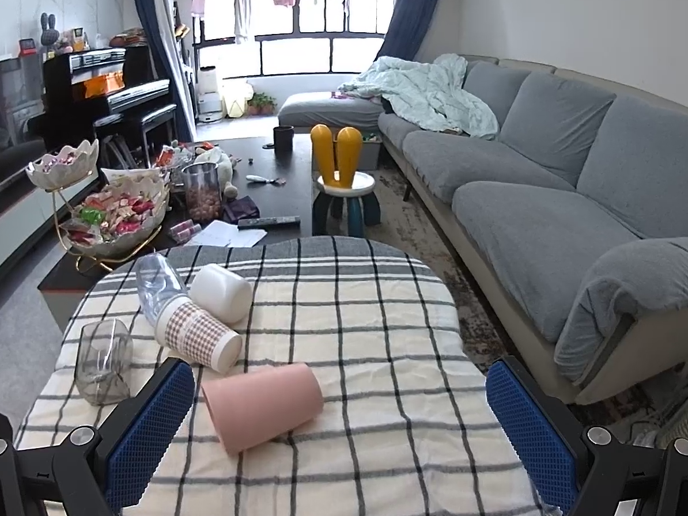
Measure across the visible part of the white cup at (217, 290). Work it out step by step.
Physical size ≈ 8.2 cm
Edge pixels: (195, 277), (248, 310)
Size in pixels = √((248 - 195)² + (310 - 277)²) = 62 px
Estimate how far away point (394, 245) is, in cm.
156.4
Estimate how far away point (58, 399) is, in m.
0.316
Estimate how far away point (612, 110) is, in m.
1.038
